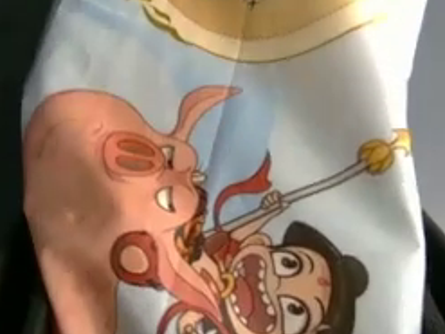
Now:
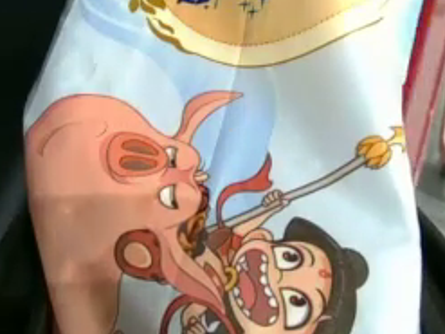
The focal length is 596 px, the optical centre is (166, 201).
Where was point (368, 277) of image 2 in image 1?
moved
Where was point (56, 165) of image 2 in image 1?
moved
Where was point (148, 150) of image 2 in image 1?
moved
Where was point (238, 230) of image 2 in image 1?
moved
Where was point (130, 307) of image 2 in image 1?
moved
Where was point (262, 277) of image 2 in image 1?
moved
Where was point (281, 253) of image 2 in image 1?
moved
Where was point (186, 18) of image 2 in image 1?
moved
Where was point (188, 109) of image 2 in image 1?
moved
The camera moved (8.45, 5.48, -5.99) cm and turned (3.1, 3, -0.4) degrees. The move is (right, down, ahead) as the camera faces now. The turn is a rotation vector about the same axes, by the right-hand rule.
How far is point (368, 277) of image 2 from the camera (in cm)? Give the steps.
In image 1: it moved, so can't triangulate
Estimated depth ≈ 9.3 cm
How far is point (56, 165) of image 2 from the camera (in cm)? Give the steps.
In image 1: it moved, so can't triangulate
Estimated depth ≈ 11.1 cm
